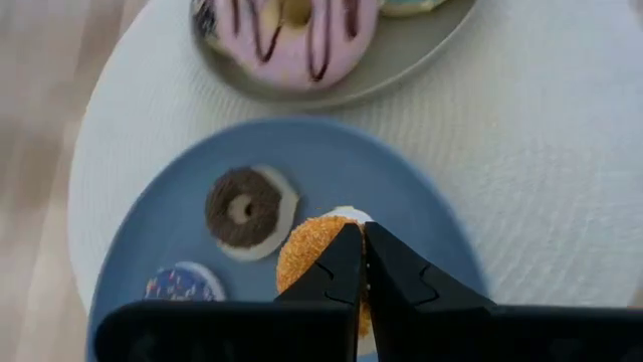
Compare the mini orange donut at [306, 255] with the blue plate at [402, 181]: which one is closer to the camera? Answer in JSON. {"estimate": "mini orange donut"}
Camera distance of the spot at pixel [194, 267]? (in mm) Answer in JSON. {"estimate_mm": 170}
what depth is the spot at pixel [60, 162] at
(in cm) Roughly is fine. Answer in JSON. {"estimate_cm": 26}
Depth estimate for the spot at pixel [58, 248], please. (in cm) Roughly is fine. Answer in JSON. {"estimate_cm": 24}
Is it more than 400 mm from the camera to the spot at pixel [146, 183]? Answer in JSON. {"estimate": false}
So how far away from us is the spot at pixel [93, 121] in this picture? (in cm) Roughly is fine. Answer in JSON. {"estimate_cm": 26}
